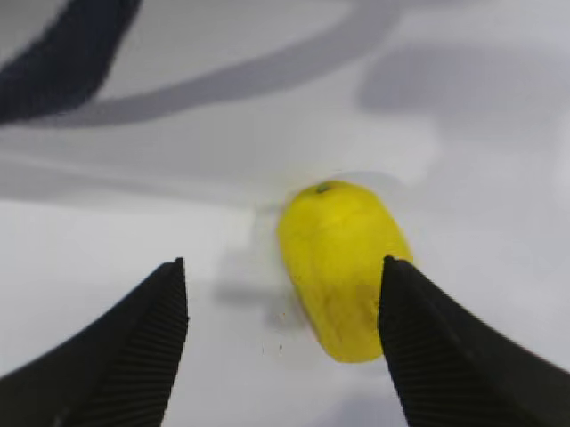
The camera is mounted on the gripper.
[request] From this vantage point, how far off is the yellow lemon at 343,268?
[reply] Around 0.144 metres.
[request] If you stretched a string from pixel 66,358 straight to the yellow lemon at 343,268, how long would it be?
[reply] Around 0.090 metres.
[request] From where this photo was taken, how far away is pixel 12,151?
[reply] Around 0.153 metres.
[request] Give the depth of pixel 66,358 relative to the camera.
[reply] Around 0.074 metres.
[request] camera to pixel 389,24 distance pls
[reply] Around 0.194 metres.
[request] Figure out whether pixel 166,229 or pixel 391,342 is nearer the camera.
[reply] Pixel 391,342.
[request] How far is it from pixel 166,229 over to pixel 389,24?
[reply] Around 0.130 metres.
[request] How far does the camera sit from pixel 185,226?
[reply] Around 0.174 metres.
